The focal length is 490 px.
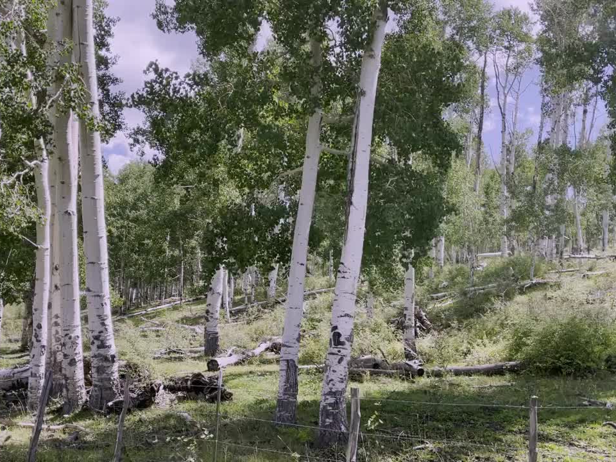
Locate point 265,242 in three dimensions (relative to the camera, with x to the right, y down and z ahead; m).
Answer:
(-0.96, 0.27, 11.04)

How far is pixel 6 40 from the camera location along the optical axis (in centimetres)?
1084

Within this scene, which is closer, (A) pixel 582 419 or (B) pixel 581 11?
(A) pixel 582 419

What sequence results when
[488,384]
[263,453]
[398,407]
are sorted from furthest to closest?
[488,384] > [398,407] > [263,453]

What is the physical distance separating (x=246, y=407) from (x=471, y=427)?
4529mm

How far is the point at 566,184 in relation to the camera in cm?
2805

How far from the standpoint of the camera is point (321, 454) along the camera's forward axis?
24.5ft

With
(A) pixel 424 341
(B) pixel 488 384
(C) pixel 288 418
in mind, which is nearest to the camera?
(C) pixel 288 418

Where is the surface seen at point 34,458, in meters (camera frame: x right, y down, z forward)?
(-3.53, 2.94, 6.41)

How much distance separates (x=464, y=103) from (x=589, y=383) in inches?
745

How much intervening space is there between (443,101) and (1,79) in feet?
27.8

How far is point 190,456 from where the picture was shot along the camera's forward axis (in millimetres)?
6904

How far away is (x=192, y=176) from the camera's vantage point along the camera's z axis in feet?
71.1

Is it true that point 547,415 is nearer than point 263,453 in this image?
No

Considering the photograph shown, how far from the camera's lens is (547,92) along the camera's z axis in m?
30.6

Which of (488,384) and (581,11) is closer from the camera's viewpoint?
(488,384)

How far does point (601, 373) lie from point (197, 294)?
31.2 metres

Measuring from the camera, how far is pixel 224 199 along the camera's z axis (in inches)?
662

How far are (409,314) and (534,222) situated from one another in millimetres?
12418

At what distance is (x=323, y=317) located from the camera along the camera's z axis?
72.9 ft

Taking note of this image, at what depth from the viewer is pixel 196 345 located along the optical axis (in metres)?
21.6

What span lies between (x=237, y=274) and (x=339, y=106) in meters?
5.57

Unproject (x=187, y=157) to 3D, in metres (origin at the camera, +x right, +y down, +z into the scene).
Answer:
(-2.56, -1.57, 10.51)
